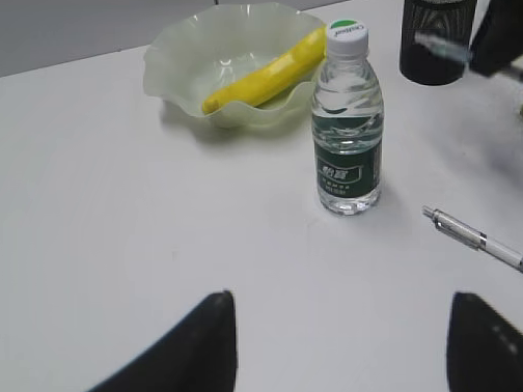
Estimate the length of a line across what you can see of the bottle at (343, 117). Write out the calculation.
True span ≈ 5.4 cm
Edges: (312, 117), (383, 117)
Span in the image = 383 − 312 = 71 px
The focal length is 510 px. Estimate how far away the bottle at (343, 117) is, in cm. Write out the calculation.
Distance = focal length × true span / span in the image = 510 × 5.4 / 71 = 38.8 cm
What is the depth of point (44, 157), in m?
0.527
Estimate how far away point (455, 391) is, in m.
0.112
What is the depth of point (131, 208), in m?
0.473
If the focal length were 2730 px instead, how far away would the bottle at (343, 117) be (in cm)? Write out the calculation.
Distance = focal length × true span / span in the image = 2730 × 5.4 / 71 = 207.6 cm
